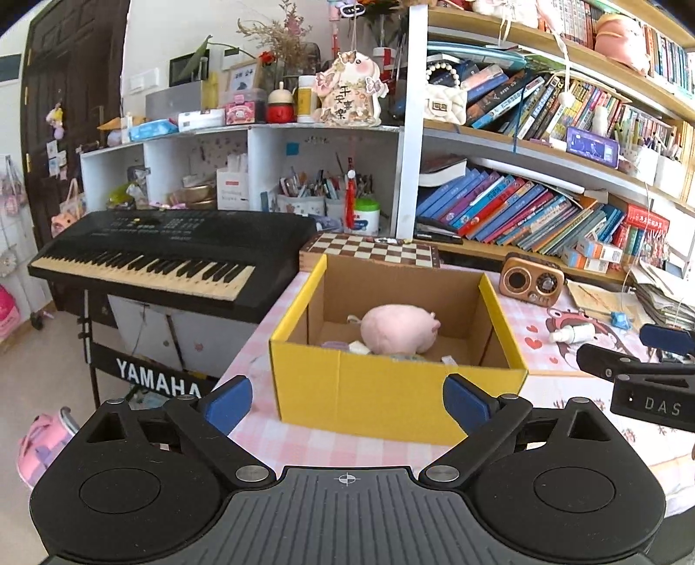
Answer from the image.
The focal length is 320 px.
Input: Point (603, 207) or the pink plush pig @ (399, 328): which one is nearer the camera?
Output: Looks like the pink plush pig @ (399, 328).
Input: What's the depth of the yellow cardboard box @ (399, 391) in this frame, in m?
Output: That's 0.282 metres.
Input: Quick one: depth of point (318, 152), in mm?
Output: Around 982 millimetres.
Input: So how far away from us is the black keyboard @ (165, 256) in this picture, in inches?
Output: 26.7 inches.
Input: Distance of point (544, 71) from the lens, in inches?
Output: It's roughly 22.0 inches from the lens.
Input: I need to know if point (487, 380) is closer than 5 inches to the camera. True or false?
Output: False.
